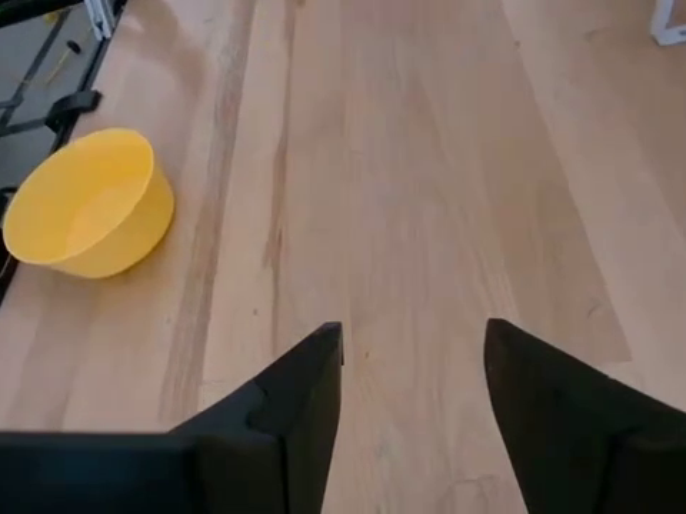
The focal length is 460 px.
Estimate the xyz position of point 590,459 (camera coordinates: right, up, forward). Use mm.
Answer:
(34, -28, 62)

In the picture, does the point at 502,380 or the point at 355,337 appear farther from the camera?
the point at 355,337

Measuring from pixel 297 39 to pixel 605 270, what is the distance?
346mm

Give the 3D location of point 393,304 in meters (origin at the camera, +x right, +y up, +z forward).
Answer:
(0.030, -0.028, 0.269)

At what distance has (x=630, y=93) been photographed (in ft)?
0.98

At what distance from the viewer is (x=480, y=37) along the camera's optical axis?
1.212 feet

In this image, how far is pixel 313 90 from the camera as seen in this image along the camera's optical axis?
1.295 feet

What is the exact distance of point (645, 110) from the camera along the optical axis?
0.944ft

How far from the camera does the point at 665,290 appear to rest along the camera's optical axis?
0.747 feet

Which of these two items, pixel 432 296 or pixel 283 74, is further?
pixel 283 74

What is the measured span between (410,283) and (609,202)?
0.410 feet

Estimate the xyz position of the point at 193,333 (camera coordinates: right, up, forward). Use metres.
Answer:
(-0.095, -0.049, 0.300)

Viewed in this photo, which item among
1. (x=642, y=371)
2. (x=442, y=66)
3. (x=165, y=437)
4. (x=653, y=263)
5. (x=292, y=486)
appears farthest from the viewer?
(x=442, y=66)

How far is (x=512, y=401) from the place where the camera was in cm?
8.7

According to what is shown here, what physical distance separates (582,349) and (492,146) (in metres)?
0.15

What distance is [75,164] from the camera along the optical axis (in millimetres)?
371

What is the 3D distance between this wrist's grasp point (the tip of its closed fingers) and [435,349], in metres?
0.15

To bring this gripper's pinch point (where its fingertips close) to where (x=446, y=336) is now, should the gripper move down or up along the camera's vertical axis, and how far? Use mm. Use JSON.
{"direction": "down", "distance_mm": 24}

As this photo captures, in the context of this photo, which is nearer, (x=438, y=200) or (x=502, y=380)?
(x=502, y=380)

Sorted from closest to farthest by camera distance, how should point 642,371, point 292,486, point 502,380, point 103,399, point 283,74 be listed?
point 292,486, point 502,380, point 642,371, point 103,399, point 283,74

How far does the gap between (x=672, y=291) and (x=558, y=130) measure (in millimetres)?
127

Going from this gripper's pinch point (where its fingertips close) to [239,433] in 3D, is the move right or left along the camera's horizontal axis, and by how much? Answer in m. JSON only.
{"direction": "left", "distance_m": 0.029}

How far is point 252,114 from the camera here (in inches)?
15.83

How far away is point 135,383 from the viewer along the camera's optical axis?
0.962 ft

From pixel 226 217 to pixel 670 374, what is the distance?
288 mm

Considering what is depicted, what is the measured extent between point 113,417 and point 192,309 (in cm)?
7.8

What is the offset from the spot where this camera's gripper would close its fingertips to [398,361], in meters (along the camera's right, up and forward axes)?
(0.014, -0.038, 0.142)
